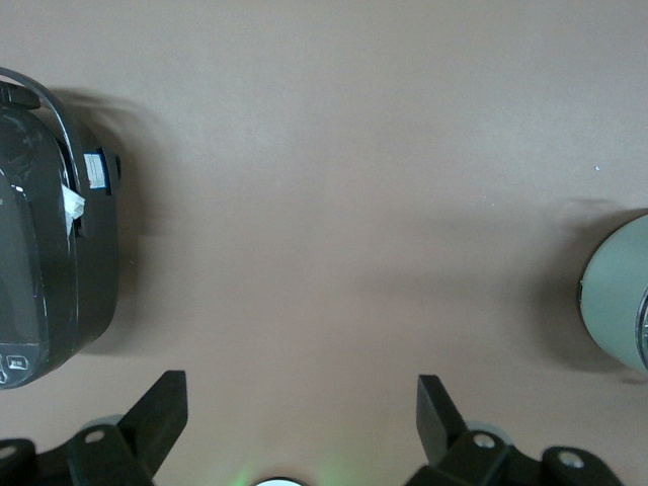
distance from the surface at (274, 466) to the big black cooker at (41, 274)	500 mm
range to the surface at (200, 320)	644 mm
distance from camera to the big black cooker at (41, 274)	438 mm
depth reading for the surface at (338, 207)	599 mm
